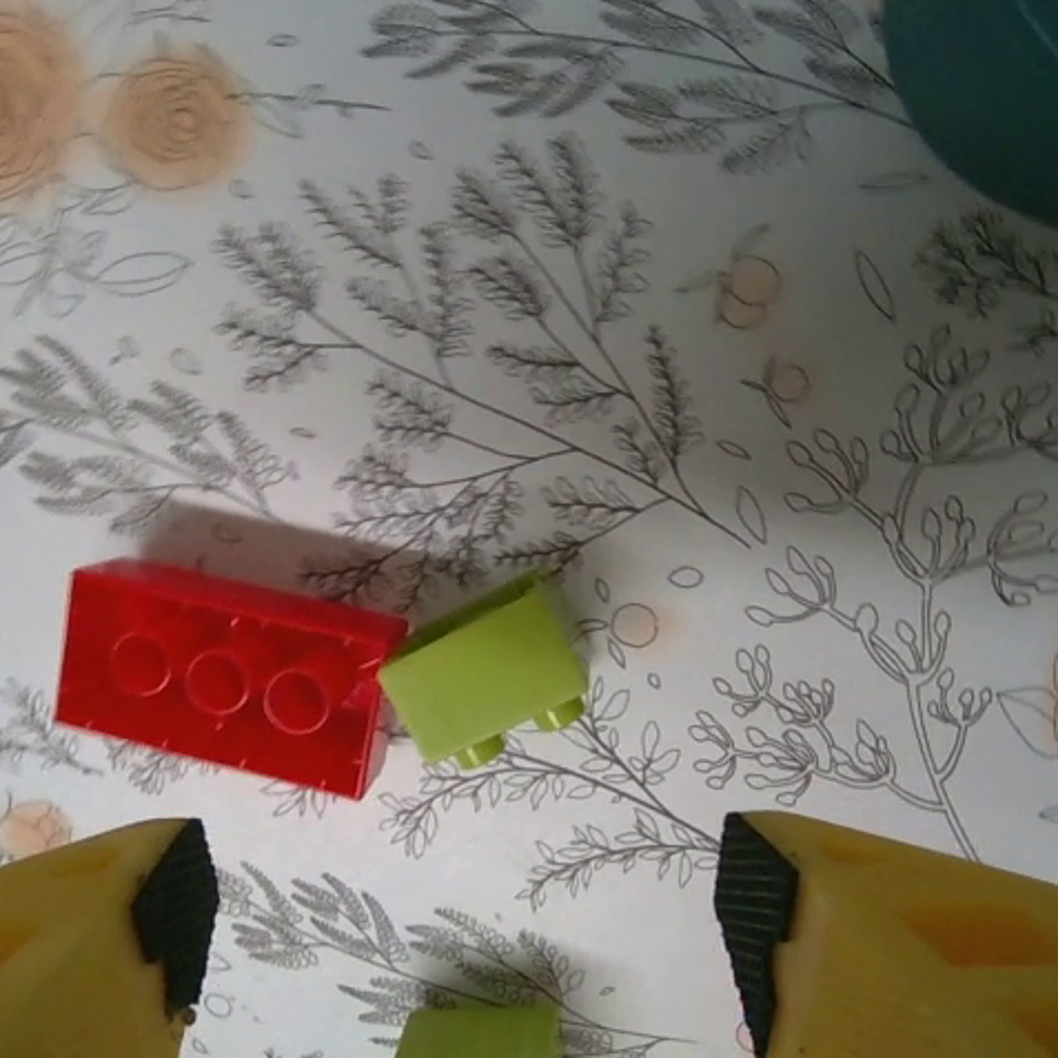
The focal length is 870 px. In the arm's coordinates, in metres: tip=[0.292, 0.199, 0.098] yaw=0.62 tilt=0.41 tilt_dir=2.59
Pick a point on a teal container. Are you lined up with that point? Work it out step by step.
Teal container: pixel (1030, 92)
Going straight down, the gripper lands at: (516, 716)
Gap right in the image ~ 0.069 m
Gap up in the image ~ 0.087 m
Image right, in the arm's axes = (cos(yaw), sin(yaw)) = (cos(0.62), sin(0.62)) = (0.814, 0.581)
Image up, in the arm's axes = (-sin(yaw), cos(yaw)) = (-0.581, 0.814)
Move = gap right * image right + gap up * image up = 0.069 * (0.814, 0.581) + 0.087 * (-0.581, 0.814) = (0.006, 0.111) m
Goal = tip + move = (0.292, 0.199) + (0.006, 0.111) = (0.298, 0.310) m
Distance to move = sqrt(0.006**2 + 0.111**2) = 0.111 m
Lined up (within 0.02 m)? 0.111 >= 0.02, so no
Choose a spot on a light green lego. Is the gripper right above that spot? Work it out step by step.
Light green lego: pixel (491, 668)
Going straight down, the gripper lands at: (516, 716)
Gap right in the image ~ -0.004 m
Gap up in the image ~ 0.008 m
Image right, in the arm's axes = (cos(yaw), sin(yaw)) = (cos(0.62), sin(0.62)) = (0.814, 0.581)
Image up, in the arm's axes = (-sin(yaw), cos(yaw)) = (-0.581, 0.814)
Move = gap right * image right + gap up * image up = -0.004 * (0.814, 0.581) + 0.008 * (-0.581, 0.814) = (-0.008, 0.004) m
Goal = tip + move = (0.292, 0.199) + (-0.008, 0.004) = (0.284, 0.203) m
Distance to move = sqrt((-0.008)**2 + 0.004**2) = 0.009 m
Lined up (within 0.02 m)? 0.009 < 0.02, so yes
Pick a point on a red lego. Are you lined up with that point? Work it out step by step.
Red lego: pixel (220, 670)
Going straight down, the gripper lands at: (516, 716)
Gap right in the image ~ -0.057 m
Gap up in the image ~ 0.005 m
Image right, in the arm's axes = (cos(yaw), sin(yaw)) = (cos(0.62), sin(0.62)) = (0.814, 0.581)
Image up, in the arm's axes = (-sin(yaw), cos(yaw)) = (-0.581, 0.814)
Move = gap right * image right + gap up * image up = -0.057 * (0.814, 0.581) + 0.005 * (-0.581, 0.814) = (-0.049, -0.029) m
Goal = tip + move = (0.292, 0.199) + (-0.049, -0.029) = (0.243, 0.170) m
Distance to move = sqrt((-0.049)**2 + (-0.029)**2) = 0.057 m
Lined up (within 0.02 m)? 0.057 >= 0.02, so no
